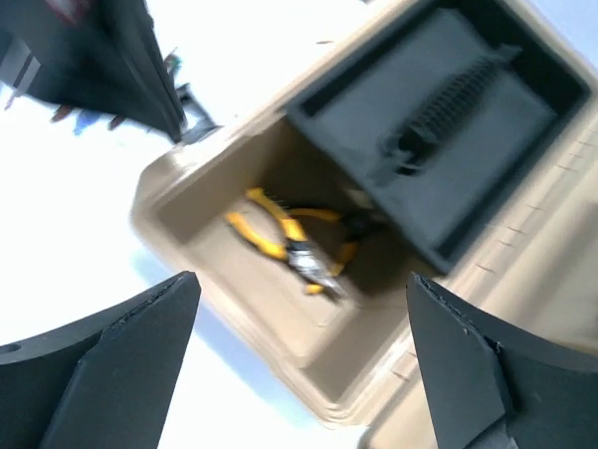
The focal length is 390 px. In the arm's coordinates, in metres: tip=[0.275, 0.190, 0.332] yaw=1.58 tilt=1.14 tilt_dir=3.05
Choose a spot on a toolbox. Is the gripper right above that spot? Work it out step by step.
Toolbox: at (544, 263)
Where the gripper would land: (257, 317)
Gap right in the picture ≈ 0.229 m
Gap up in the picture ≈ 0.040 m
Picture right, in the arm's axes = (cos(yaw), sin(yaw)) = (cos(1.58), sin(1.58)) = (-0.009, 1.000)
Picture up, in the arm's axes = (-sin(yaw), cos(yaw)) = (-1.000, -0.009)
Move = gap right × picture right + gap up × picture up = 0.229 × (-0.009, 1.000) + 0.040 × (-1.000, -0.009) = (-0.042, 0.229) m
New position = tip + move = (0.275, 0.190) + (-0.042, 0.229) = (0.233, 0.419) m
Distance to move = √((-0.042)² + 0.229²) = 0.233 m
Lined up (within 0.02 m)? 0.233 ≥ 0.02, so no
